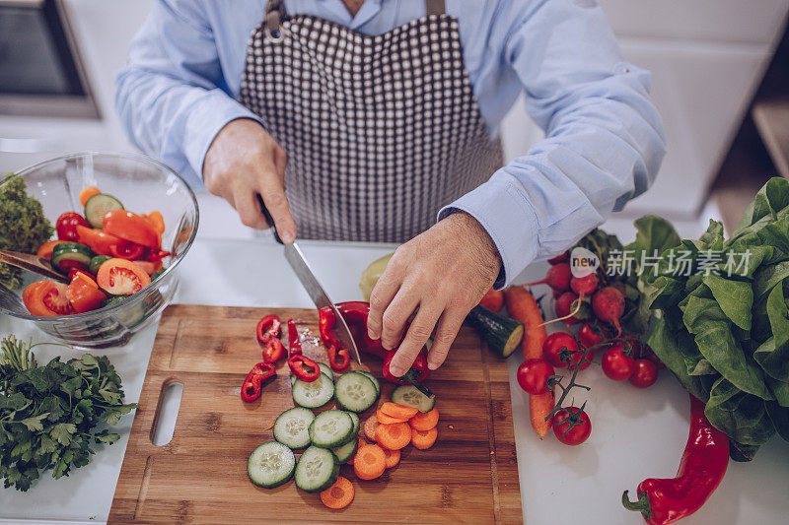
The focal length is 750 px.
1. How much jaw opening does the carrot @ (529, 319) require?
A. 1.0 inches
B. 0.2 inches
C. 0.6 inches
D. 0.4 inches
A
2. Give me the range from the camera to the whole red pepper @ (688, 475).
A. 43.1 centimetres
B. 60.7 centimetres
B
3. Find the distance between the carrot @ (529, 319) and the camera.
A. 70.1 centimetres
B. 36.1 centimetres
A
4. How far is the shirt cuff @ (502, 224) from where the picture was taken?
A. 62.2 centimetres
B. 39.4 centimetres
A
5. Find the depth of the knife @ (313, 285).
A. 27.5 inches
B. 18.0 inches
A
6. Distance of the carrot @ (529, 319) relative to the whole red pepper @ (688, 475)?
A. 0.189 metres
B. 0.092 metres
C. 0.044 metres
A
